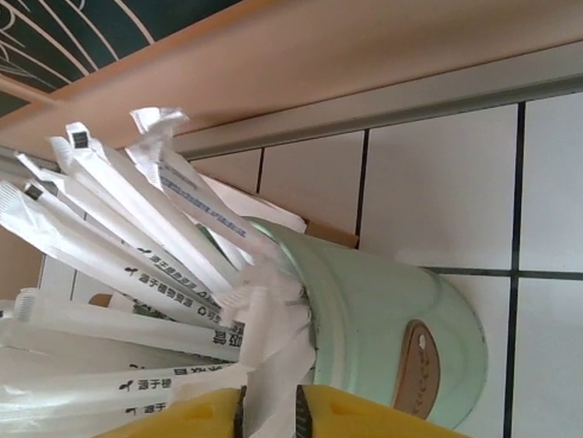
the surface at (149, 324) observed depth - 18.6 cm
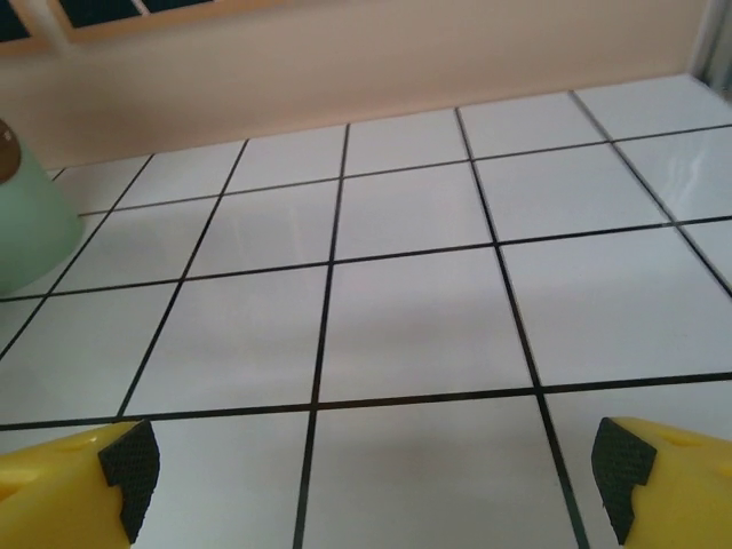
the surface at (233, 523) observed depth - 17.5 cm
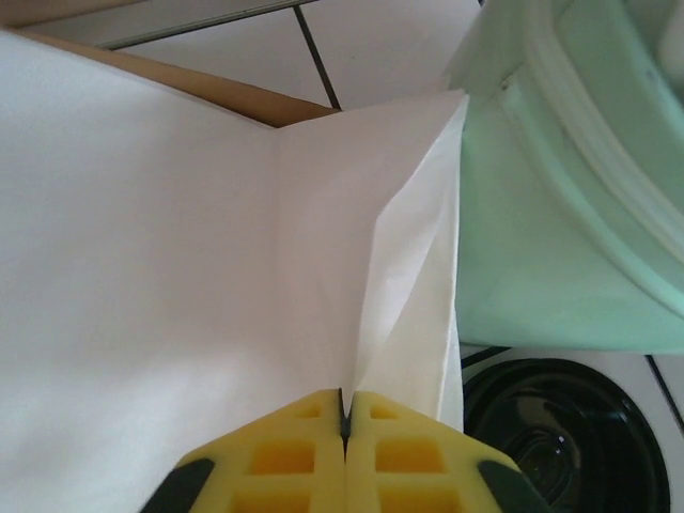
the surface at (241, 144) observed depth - 17.2 cm
